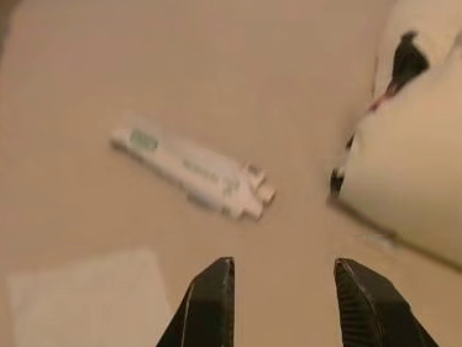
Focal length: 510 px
| length estimate for the tube | 14.5 cm |
| distance camera to the tissue | 31.6 cm |
| Euclidean distance the tissue to the tube | 15.6 cm |
| the tube camera depth | 41.0 cm |
